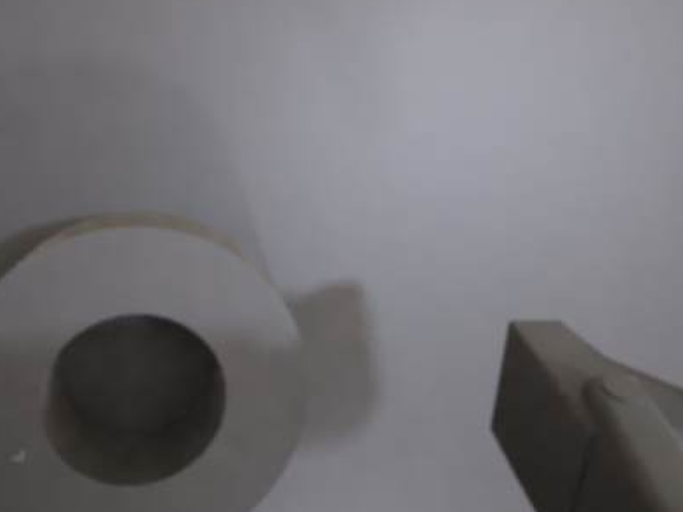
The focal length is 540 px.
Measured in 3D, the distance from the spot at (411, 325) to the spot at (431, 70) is 5.7 cm.
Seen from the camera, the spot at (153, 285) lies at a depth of 9.1 cm.
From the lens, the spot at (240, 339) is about 9.8 cm away.
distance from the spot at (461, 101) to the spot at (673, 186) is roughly 6.0 cm
